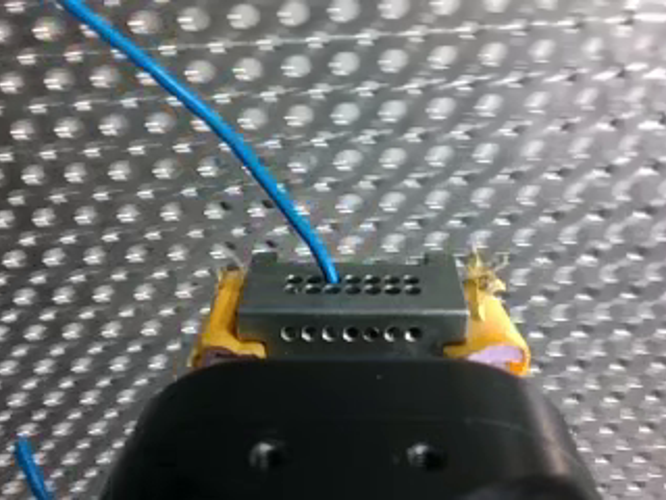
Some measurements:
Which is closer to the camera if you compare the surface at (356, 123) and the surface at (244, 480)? The surface at (244, 480)
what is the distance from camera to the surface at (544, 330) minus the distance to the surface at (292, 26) Approx. 1.9 inches
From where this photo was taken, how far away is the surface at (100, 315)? Approx. 12.5 inches
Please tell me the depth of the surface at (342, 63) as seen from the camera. Approx. 11.1 inches
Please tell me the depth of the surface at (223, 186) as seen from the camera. Approx. 12.0 inches
